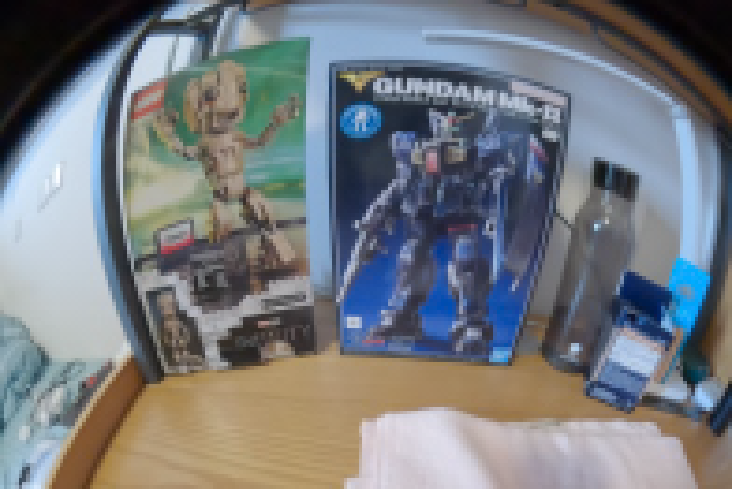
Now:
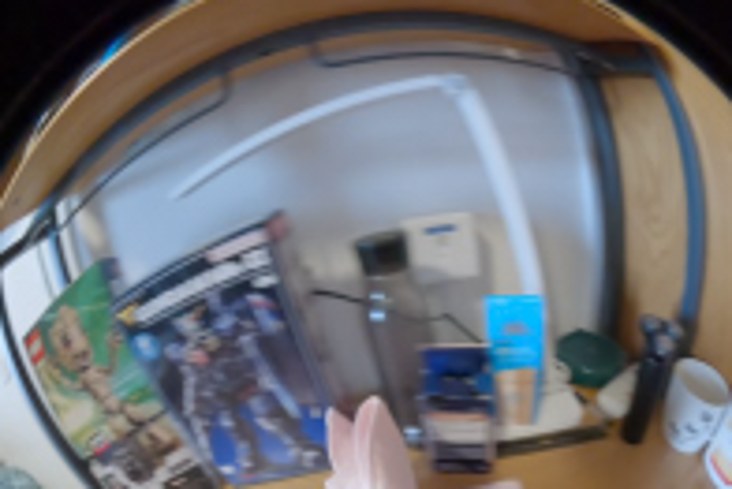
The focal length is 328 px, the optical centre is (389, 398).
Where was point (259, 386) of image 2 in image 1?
[482, 226]
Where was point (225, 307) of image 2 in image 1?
[496, 132]
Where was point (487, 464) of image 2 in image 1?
[635, 403]
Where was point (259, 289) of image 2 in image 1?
[540, 137]
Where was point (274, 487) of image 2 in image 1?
[402, 364]
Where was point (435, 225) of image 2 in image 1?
hidden
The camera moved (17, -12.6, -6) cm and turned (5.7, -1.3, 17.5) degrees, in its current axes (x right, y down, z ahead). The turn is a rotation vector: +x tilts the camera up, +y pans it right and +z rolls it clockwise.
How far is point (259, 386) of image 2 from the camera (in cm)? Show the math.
In image 1: (482, 226)
Lens distortion: too large to triangulate
Depth: about 31.5 cm
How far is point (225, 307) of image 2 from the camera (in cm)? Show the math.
In image 1: (496, 132)
Lens distortion: too large to triangulate
Depth: about 25.6 cm
